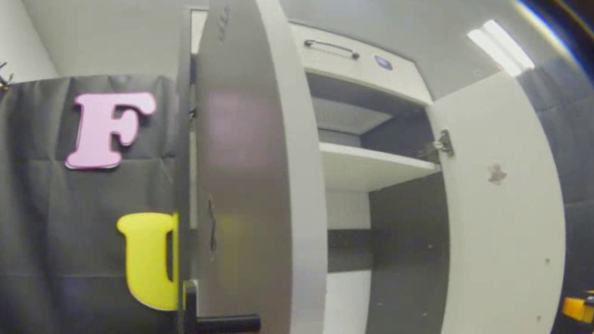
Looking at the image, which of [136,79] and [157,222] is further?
[136,79]

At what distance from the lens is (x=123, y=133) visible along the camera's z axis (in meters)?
0.571

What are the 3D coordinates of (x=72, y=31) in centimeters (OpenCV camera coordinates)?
(-98.9, -89.5, 102.0)

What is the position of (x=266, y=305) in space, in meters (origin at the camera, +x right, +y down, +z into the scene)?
(-0.010, 0.066, 0.111)

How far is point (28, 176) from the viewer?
15.98 inches

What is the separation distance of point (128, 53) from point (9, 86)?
0.946m

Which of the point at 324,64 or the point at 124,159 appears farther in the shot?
the point at 124,159

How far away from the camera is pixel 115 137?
0.562 meters

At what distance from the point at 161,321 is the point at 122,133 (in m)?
0.477

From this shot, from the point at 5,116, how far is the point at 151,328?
65.8 centimetres

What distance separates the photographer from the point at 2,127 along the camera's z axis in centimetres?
40.3

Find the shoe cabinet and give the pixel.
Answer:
(367, 167)

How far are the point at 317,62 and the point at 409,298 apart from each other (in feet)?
1.058

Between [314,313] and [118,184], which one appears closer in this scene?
[314,313]

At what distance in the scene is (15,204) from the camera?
364 mm

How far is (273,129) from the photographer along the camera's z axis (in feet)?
0.413

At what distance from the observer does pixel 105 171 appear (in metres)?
0.511

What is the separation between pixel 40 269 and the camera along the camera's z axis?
343 mm
